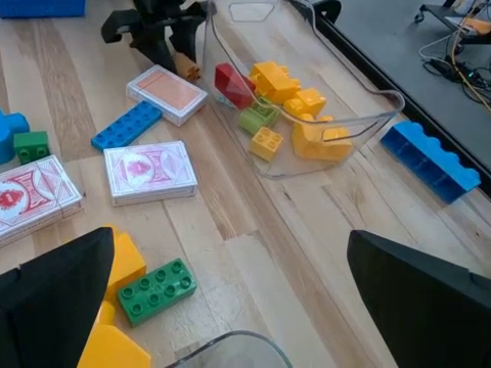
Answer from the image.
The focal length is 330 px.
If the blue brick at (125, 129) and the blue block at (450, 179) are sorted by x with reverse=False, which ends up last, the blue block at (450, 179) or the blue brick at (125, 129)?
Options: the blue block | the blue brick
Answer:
the blue block
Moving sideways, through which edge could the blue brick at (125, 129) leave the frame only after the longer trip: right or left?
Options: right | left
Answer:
right
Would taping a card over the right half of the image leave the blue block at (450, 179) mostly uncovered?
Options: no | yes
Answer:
no
